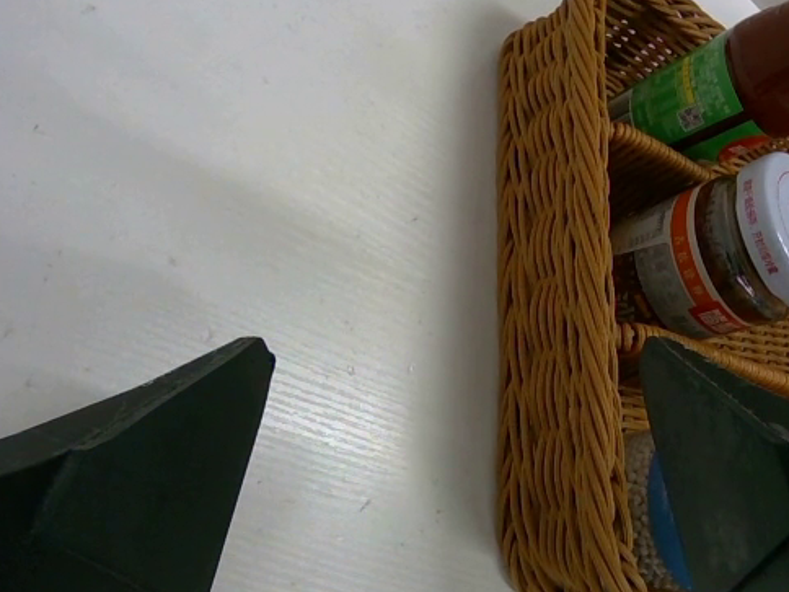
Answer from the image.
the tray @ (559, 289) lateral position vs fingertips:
Right 3.7 centimetres
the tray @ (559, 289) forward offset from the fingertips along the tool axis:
6.3 centimetres
